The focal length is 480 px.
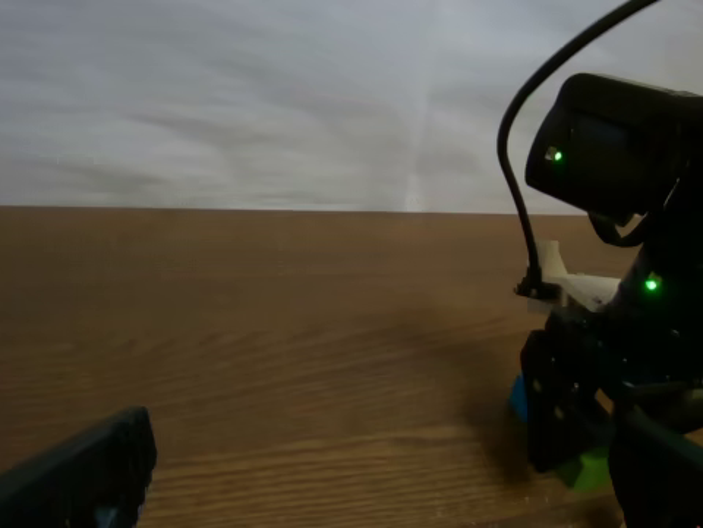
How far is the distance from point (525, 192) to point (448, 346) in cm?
39.6

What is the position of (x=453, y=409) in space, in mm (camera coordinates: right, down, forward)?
(78, 111, 357)

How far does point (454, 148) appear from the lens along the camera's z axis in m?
0.659

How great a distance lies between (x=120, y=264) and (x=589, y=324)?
0.429 metres

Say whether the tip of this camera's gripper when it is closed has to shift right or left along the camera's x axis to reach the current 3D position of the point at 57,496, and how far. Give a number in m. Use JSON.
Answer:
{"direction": "left", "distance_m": 0.051}

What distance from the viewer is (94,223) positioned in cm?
55.4

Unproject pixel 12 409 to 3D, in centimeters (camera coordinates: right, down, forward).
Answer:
(-22.0, 9.5, 31.8)

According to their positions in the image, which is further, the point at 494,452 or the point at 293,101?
the point at 293,101

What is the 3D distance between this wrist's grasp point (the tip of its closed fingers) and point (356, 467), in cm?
22.9

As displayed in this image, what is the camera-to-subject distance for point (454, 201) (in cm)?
70.4

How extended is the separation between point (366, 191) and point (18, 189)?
0.417 meters

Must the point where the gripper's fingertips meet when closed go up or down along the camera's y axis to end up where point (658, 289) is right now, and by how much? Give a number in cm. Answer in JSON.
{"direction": "up", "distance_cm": 2.3}

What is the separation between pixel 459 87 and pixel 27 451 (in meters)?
0.579

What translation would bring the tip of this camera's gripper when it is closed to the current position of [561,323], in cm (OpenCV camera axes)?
(11.9, -0.1, 17.7)

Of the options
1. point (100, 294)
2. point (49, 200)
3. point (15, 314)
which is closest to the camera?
point (15, 314)

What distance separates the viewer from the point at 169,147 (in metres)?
0.576

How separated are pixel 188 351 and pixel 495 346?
267 millimetres

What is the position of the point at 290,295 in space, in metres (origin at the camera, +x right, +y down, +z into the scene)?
(-0.058, 0.031, 0.470)

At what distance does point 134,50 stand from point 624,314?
0.530 meters

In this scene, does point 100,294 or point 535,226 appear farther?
point 535,226

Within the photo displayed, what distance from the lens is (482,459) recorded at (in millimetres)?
319

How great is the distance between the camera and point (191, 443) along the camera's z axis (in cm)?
30.8

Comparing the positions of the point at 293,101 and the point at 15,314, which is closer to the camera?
the point at 15,314

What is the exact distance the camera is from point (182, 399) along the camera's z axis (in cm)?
34.0

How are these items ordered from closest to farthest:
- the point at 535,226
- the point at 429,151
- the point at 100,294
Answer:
the point at 100,294, the point at 429,151, the point at 535,226

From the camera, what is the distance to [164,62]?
0.528m

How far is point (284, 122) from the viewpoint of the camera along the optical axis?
1.942 ft
